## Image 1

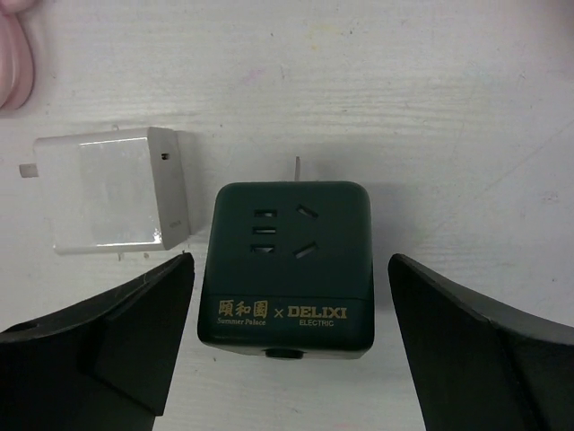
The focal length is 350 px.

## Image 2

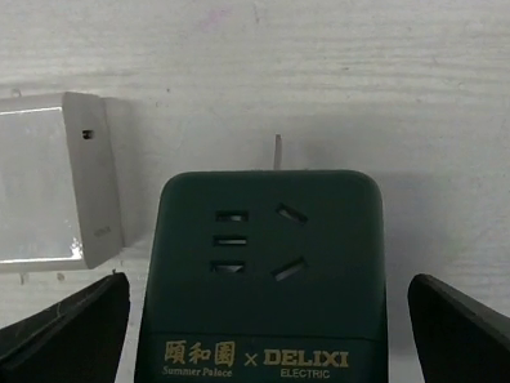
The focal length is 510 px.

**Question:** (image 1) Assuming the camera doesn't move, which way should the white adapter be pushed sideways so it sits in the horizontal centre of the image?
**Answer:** right

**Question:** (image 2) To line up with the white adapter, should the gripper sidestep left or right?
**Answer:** left

